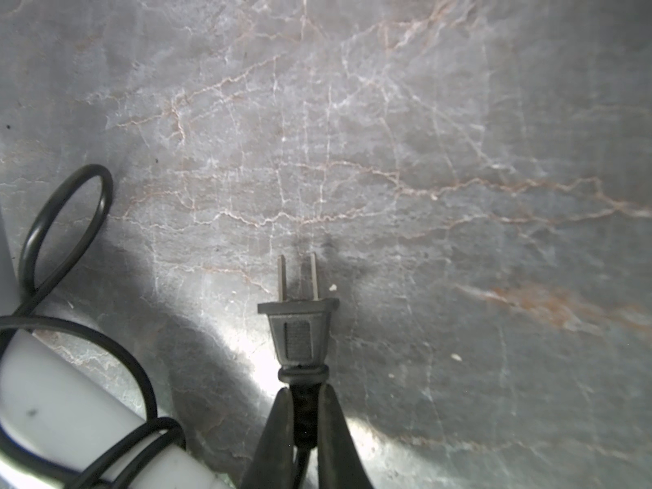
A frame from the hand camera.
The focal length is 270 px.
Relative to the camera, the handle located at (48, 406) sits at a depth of 3.6 in.
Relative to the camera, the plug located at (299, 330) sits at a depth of 3.6 in.
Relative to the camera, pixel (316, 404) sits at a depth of 3.4 in.
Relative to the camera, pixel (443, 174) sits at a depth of 3.7 in.
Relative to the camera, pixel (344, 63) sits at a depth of 4.0 in.
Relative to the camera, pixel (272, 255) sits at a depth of 4.4 in.
